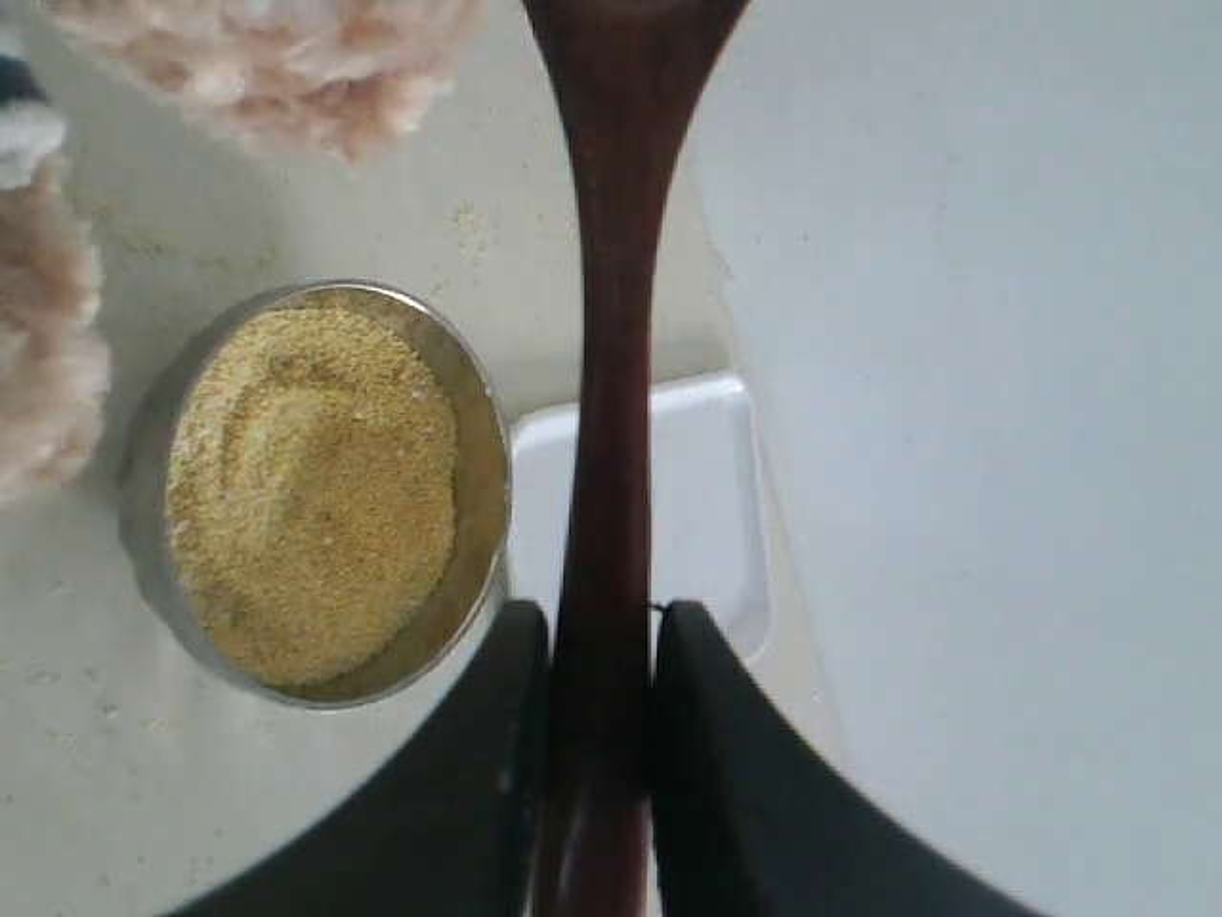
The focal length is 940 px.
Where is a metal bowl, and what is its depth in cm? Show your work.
Pixel: (434, 629)
Endpoints: (185, 648), (459, 337)
Span in the image = sqrt((459 - 185)^2 + (648 - 337)^2) = 414 px
Real span ≈ 13.7 cm
Distance = focal length * real span / span in the image = 940 * 13.7 / 414 = 31.1 cm
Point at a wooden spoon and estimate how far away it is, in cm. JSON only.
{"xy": [631, 62], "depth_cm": 11.5}
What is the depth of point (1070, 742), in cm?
64.8
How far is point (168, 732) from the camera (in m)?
0.32
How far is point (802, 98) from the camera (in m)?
0.56
